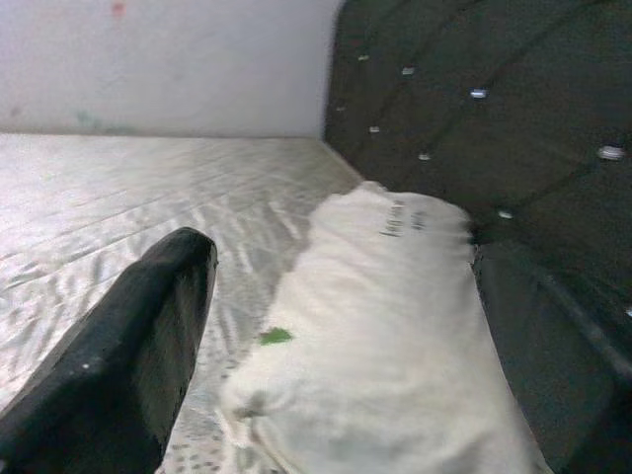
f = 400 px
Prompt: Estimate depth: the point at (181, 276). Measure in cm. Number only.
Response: 7.7

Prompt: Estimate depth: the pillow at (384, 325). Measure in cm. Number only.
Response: 49.2

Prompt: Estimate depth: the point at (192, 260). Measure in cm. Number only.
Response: 8.5

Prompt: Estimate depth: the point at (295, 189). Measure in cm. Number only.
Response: 117.5

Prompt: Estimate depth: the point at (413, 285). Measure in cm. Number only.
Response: 54.8

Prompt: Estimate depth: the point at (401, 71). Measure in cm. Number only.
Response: 106.6

